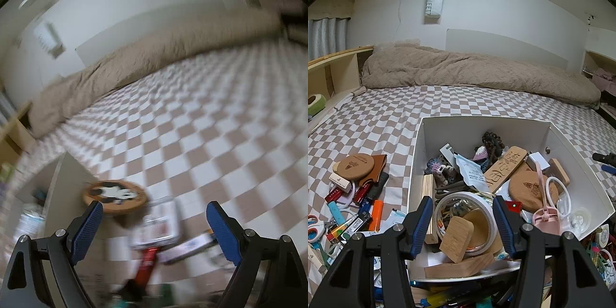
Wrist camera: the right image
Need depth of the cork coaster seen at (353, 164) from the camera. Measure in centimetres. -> 26.2
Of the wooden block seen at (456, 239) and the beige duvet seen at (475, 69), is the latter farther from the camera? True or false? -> True
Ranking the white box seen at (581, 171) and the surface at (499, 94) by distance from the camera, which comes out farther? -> surface at (499, 94)
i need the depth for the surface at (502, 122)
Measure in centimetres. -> 29.6
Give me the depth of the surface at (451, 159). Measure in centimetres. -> 27.1
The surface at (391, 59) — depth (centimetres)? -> 68.1
